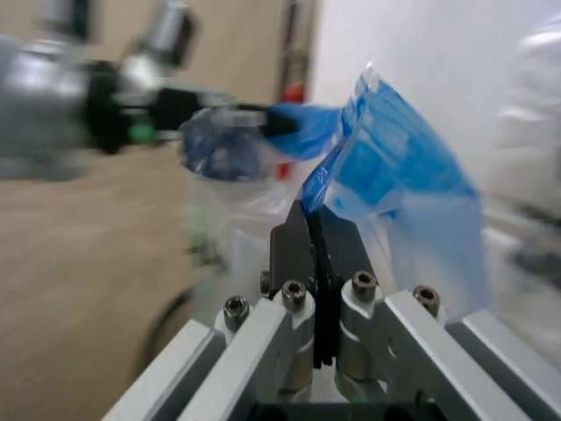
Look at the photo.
- 3D dist the spot at pixel column 60, row 276 to the spot at pixel column 544, row 269 (cm): 99
- distance from camera to the spot at pixel column 544, row 269 (cm): 35
- 3D distance between the spot at pixel column 557, row 264 and the spot at pixel column 461, row 46 (cm): 28
- further back: the spot at pixel column 228, row 65 or the spot at pixel column 557, row 264: spot at pixel column 228, row 65
- the spot at pixel column 228, row 65 to the spot at pixel column 520, row 67 dist (cm): 189
- the spot at pixel column 520, row 67 depth estimate (cm): 37
